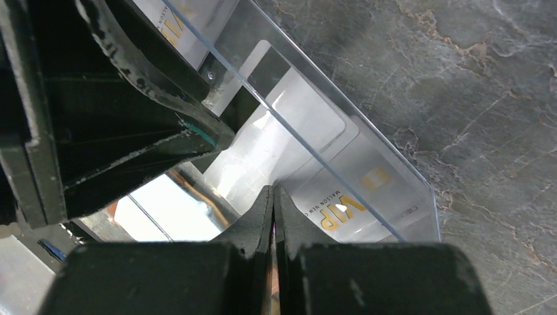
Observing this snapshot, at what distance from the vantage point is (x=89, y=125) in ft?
0.29

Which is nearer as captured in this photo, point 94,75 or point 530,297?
point 94,75

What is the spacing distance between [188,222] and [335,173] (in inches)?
5.10

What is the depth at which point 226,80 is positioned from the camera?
0.16 m

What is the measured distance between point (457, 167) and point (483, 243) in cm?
4.3

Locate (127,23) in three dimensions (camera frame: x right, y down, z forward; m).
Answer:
(-0.057, -0.052, 0.108)

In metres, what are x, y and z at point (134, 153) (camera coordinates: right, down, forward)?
(-0.052, -0.002, 0.103)

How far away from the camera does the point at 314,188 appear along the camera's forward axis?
0.483 ft

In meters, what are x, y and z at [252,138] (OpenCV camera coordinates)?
(-0.014, -0.011, 0.158)

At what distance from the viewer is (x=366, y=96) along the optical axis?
13.4cm

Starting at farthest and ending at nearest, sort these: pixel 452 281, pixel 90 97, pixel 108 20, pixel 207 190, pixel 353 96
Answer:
1. pixel 207 190
2. pixel 353 96
3. pixel 90 97
4. pixel 108 20
5. pixel 452 281

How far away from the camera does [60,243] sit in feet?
1.15

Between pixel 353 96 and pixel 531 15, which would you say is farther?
pixel 353 96

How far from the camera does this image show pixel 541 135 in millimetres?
112

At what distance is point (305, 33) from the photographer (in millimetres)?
134

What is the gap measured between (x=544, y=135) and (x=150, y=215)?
0.25m

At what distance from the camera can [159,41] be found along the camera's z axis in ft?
0.40

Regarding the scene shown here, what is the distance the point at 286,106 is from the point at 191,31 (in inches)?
2.67

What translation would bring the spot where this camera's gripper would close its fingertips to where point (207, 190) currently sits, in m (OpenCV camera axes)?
(-0.048, 0.005, 0.050)

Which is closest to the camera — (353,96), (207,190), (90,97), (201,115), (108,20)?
(108,20)

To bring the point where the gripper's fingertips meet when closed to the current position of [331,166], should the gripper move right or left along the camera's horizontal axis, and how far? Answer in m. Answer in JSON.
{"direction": "right", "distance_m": 0.028}

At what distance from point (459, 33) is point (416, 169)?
6.1 centimetres

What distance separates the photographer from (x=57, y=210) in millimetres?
90

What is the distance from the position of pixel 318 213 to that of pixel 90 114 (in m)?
0.11

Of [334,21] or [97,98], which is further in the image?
[334,21]

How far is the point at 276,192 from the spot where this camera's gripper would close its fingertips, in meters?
0.02

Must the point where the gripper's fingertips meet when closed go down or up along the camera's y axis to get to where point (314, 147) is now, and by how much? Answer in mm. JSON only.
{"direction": "up", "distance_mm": 23}
